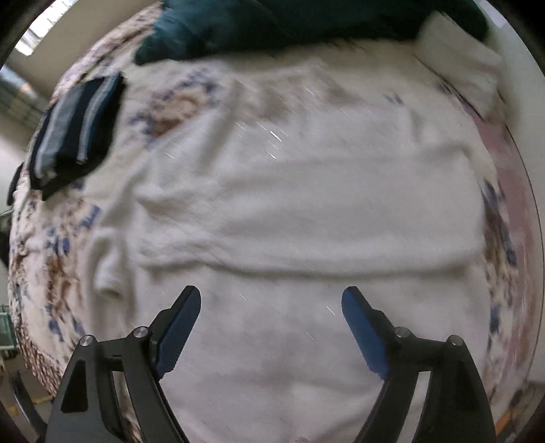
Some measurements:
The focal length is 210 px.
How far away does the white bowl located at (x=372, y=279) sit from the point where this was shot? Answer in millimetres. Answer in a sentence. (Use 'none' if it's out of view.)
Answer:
none
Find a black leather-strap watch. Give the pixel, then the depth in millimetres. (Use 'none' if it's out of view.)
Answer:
none
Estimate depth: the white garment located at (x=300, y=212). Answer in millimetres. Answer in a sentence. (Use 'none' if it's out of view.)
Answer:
It's 214mm away.
